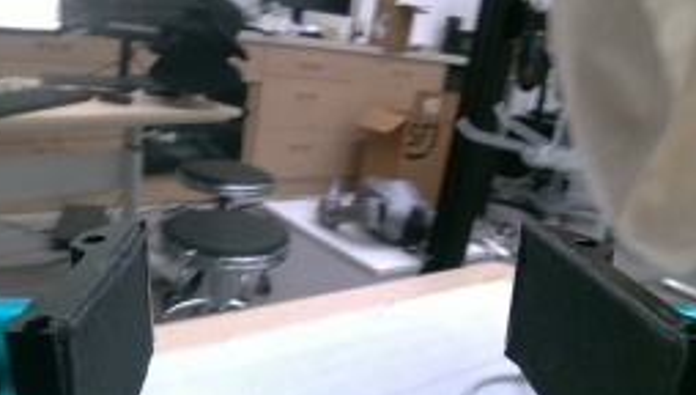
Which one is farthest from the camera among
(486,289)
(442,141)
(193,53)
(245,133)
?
(442,141)

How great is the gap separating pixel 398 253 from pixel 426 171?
2.848ft

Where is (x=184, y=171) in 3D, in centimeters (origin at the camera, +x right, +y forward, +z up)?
(-52.2, 186.0, 8.3)

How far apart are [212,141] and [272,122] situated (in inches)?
13.53

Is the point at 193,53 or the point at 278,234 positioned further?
the point at 193,53

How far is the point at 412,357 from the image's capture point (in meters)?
0.539

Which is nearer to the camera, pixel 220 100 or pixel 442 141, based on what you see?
pixel 220 100

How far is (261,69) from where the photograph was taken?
9.940 feet

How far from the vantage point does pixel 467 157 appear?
158.4 cm

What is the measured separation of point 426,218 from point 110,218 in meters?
1.367

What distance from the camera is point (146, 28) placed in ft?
6.188

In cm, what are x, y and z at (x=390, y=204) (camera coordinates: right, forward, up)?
(17.9, 268.2, -3.4)

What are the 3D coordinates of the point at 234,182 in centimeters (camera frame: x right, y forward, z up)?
(-36.0, 184.7, 4.7)

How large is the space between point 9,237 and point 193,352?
2.054 m

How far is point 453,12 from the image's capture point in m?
4.290

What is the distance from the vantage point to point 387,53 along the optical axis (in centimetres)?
350.6

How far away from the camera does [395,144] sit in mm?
3276

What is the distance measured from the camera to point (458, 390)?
49.9 cm

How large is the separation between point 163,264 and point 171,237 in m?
0.747

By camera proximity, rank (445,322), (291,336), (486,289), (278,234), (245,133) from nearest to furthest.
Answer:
(291,336), (445,322), (486,289), (278,234), (245,133)

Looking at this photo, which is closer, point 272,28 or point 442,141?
point 272,28

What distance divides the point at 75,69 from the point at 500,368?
2319mm

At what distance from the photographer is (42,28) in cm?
159.4
